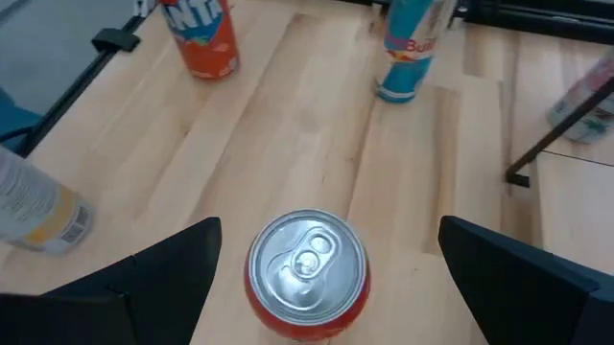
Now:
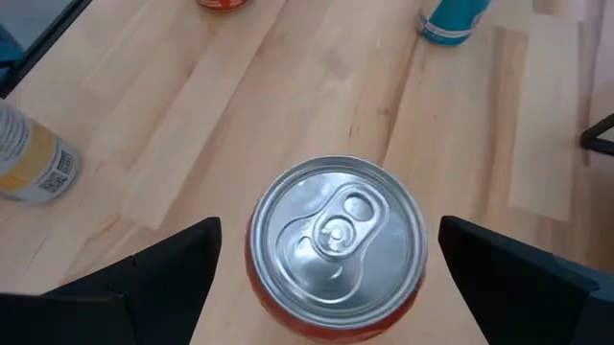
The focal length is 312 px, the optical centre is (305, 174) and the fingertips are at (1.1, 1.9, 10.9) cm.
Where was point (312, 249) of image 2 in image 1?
[290, 274]
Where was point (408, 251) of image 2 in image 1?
[355, 272]
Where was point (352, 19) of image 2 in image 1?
[321, 84]
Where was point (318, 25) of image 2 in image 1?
[294, 89]
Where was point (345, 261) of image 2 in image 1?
[313, 280]
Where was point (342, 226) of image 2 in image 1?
[310, 257]
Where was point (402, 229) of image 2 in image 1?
[351, 257]
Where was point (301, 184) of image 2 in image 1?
[282, 229]
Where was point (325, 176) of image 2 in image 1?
[298, 223]
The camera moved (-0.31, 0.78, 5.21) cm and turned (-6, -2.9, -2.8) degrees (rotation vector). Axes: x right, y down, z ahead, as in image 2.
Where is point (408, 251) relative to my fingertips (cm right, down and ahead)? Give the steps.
Match in image 1: (355, 272)
Lens distortion: small
Without the rotation = (355, 272) rotated by (6, 2.9, 2.8) degrees = (366, 240)
Disparity in x = 366 − 408 = -42 px
Pixels from centre = 366 − 305 = 61 px
Depth = (focal length × move right − pixels from centre × move ahead) / disparity = (312 × (-0.31) − 61 × 5.21) / (-42) = (-96.72 − 317.81) / (-42) = -414.53 / (-42) = 9.9 cm
Right of the camera = (x − centre x) × depth / focal length = (408 − 305) × 9.9 / 312 = 3.3 cm
Down from the camera = (y − centre y) × depth / focal length = (251 − 174) × 9.9 / 312 = 2.4 cm
From the fingertips = (right, down, depth) − fingertips = (3.3, 2.4, 9.9) − (1.1, 1.9, 10.9) = (2.2, 0.5, -1.0) cm
Between the fingers? maybe
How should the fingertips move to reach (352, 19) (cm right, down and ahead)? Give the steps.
Match in image 1: (321, 84)
Lens distortion: small
Without the rotation = (321, 84) rotated by (6, 2.9, 2.8) degrees = (343, 48)
Disparity in y = 48 − 19 = 29 px
Pixels from centre = 48 − 174 = -126 px
Depth = (focal length × move down − pixels from centre × move ahead) / disparity = (312 × 0.78 − (-126) × 5.21) / 29 = (243.36 − (-656.46)) / 29 = 899.82 / 29 = 31.0 cm
Right of the camera = (x − centre x) × depth / focal length = (352 − 305) × 31.0 / 312 = 4.7 cm
Down from the camera = (y − centre y) × depth / focal length = (19 − 174) × 31.0 / 312 = -15.4 cm
From the fingertips = (right, down, depth) − fingertips = (4.7, -15.4, 31.0) − (1.1, 1.9, 10.9) = (3.6, -17.3, 20.1) cm
Between the fingers? no
